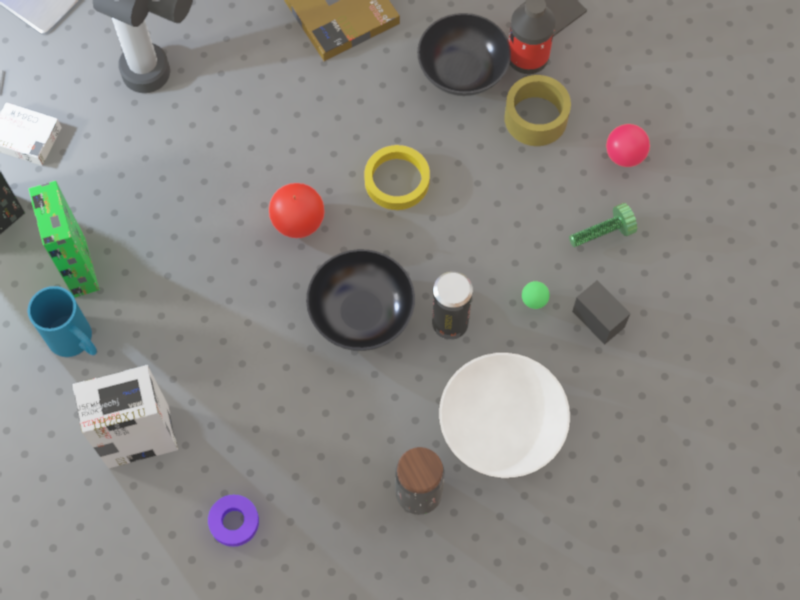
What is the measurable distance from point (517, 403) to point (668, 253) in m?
0.33

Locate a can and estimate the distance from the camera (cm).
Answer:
[451, 305], 187.2 cm

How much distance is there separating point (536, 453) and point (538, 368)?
0.12 metres

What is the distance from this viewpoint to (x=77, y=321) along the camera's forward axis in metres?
1.92

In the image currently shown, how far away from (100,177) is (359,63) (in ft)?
1.45

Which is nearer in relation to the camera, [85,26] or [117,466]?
[117,466]

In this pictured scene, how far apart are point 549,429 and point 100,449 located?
616 millimetres

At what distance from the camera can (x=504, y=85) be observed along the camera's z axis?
2.15 meters

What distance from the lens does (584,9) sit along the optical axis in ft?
7.22

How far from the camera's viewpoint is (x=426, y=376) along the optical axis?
1.97m

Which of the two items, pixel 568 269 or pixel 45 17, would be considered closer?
pixel 568 269

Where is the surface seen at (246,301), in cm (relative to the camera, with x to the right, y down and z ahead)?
(-22.5, 0.2, 201.7)

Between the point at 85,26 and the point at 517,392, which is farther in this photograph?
the point at 85,26

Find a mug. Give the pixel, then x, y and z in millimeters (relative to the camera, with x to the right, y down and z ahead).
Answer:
(55, 314), at (-498, 21, 1987)

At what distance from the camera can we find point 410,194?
2.06m

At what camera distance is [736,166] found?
2099 mm

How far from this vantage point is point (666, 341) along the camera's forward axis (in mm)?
1991

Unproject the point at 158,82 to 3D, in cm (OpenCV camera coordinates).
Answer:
(-37.5, -33.8, 213.4)

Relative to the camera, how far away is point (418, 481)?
1786mm
